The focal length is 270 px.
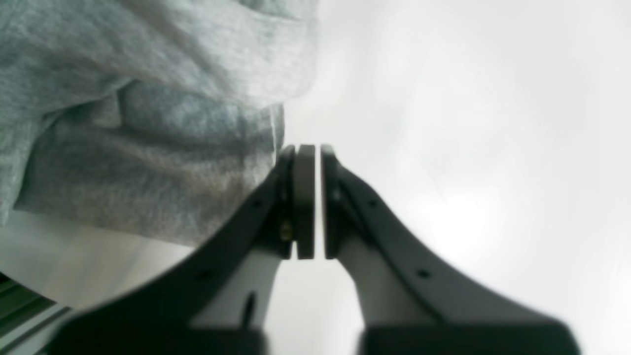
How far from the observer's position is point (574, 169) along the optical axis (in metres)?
0.202

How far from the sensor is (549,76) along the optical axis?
196 mm

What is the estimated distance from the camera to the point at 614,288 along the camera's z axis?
0.212m

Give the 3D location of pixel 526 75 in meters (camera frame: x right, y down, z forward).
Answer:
(0.154, -0.075, 0.195)

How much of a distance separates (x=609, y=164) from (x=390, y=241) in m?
0.247

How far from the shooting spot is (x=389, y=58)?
0.619 ft

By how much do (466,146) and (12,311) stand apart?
37.8 centimetres

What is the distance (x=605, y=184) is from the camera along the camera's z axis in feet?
0.670

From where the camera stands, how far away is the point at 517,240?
0.204 m

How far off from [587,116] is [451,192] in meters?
0.120

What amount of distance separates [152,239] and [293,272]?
0.322 feet

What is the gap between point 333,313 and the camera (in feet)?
0.638

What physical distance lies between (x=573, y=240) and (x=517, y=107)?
11.3 centimetres

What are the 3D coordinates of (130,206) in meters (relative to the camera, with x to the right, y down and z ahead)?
(-0.118, 0.018, 0.171)

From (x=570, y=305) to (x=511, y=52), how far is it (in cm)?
20.2

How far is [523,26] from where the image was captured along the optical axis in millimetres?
193

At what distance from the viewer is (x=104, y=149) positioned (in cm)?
16.9

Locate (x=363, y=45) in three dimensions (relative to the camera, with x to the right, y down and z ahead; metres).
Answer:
(0.032, -0.092, 0.187)
